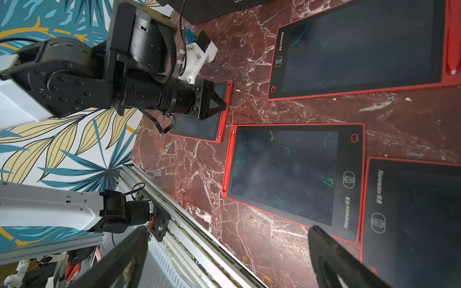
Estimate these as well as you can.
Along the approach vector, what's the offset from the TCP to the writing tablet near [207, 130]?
About 30.8 centimeters, forward only.
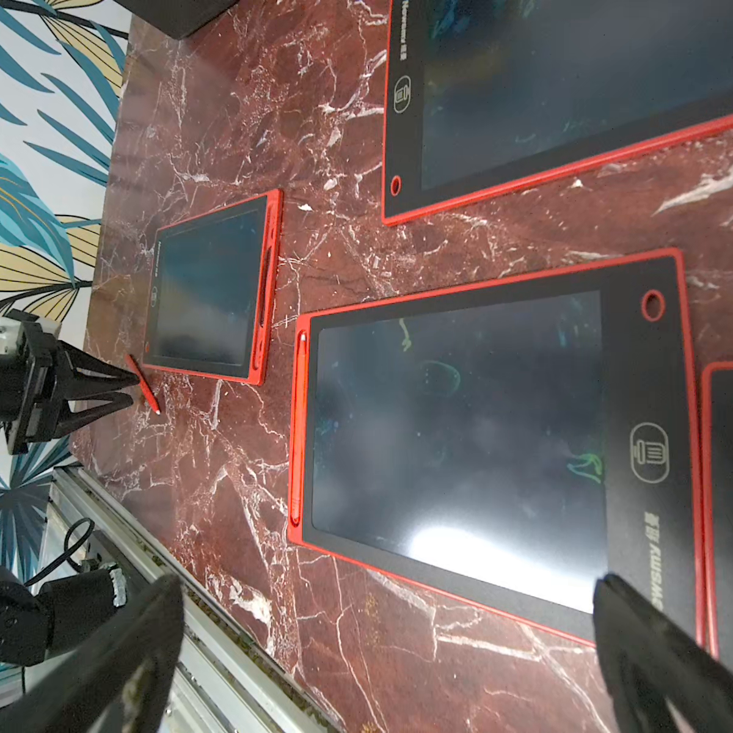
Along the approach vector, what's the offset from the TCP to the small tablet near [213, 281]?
About 29.8 centimeters, forward only.
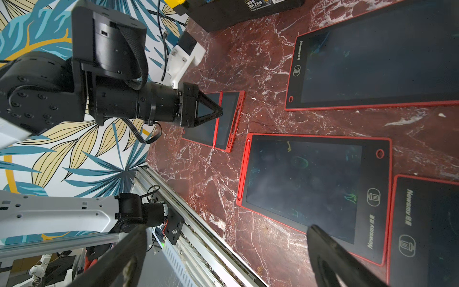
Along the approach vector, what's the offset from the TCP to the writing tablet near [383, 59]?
About 18.7 centimeters, forward only.
